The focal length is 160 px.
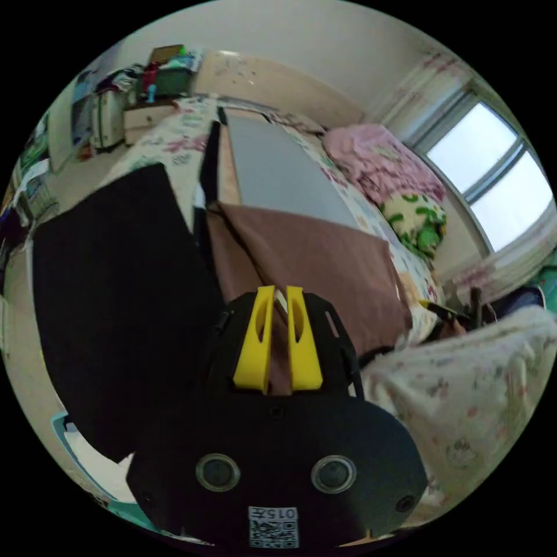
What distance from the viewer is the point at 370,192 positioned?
29.22 inches

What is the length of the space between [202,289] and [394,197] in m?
1.021

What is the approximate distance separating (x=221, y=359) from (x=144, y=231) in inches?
7.00

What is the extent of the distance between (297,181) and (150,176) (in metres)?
0.452

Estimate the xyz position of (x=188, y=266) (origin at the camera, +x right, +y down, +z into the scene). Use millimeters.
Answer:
(-103, -21, 166)

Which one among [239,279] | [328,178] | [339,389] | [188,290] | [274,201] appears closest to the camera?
[339,389]

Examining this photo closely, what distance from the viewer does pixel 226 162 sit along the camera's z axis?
0.387 meters

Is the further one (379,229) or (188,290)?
(379,229)

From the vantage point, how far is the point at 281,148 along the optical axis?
1.920 feet

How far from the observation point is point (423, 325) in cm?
52.6

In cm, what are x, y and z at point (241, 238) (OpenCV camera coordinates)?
(-6.9, -8.4, 28.2)

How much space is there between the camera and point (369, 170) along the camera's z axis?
2.273ft

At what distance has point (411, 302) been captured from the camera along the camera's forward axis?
513 millimetres

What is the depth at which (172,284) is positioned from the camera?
15.0 centimetres

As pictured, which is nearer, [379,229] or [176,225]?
[176,225]

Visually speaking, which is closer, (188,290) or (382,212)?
(188,290)

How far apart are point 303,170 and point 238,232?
48.2 centimetres

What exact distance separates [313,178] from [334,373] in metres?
0.663

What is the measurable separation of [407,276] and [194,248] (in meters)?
0.769

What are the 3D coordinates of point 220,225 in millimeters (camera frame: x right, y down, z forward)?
(-113, -111, 284)

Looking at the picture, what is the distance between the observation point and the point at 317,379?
2.43 inches

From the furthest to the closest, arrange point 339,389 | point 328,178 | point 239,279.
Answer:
1. point 328,178
2. point 239,279
3. point 339,389

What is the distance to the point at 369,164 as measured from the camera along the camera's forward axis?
2.264 feet
